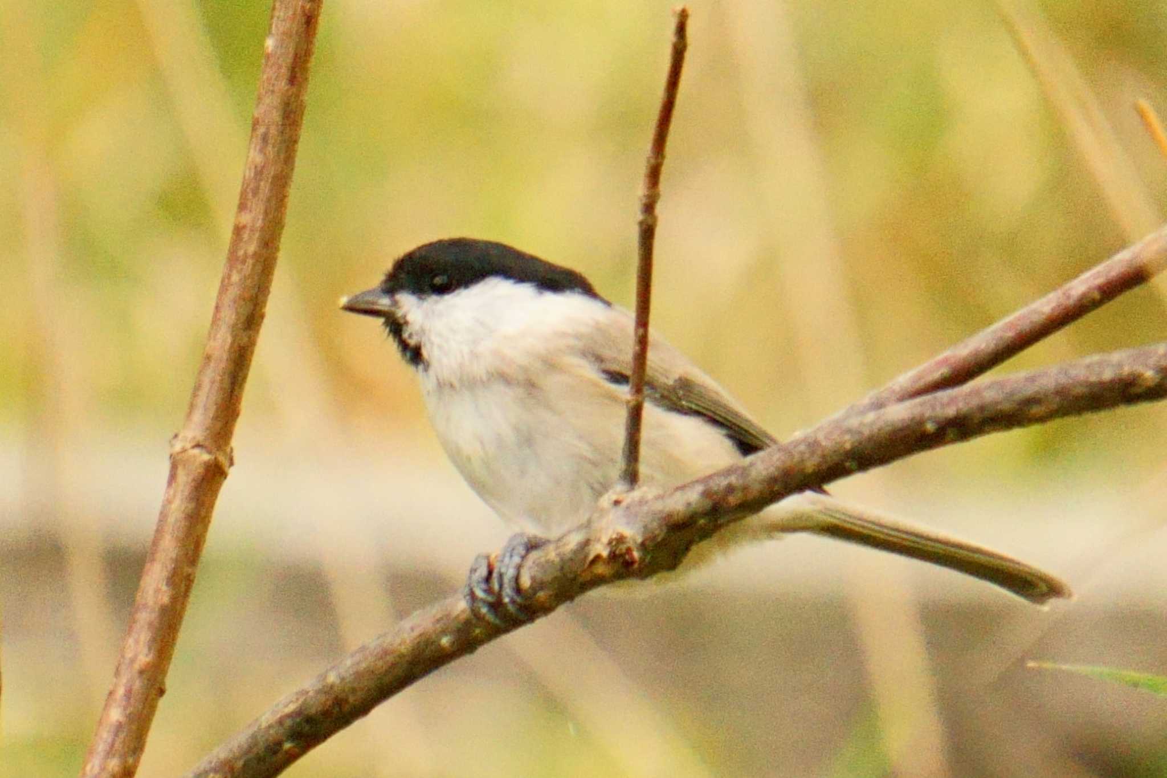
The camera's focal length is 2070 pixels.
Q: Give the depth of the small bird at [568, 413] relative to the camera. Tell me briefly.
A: Estimated at 34.1 centimeters.
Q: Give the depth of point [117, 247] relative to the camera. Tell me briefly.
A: Estimated at 35.6 centimeters.
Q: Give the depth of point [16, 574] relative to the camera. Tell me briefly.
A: Estimated at 43.5 centimeters.
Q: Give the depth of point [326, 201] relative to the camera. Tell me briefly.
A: Estimated at 37.5 centimeters.
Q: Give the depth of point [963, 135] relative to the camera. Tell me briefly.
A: Estimated at 34.8 centimeters.
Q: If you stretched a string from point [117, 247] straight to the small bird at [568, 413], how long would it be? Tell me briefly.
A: Estimated: 8.4 centimeters.
